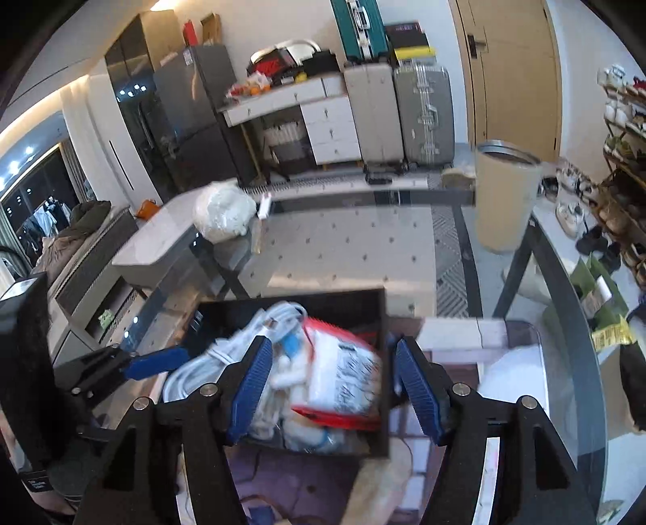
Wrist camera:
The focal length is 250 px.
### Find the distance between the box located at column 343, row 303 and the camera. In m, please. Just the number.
0.20

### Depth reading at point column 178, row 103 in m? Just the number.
1.31

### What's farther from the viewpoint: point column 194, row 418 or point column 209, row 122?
point column 209, row 122

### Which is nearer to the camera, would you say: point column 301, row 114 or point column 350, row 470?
point column 350, row 470

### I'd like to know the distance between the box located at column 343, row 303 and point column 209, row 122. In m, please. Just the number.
2.03

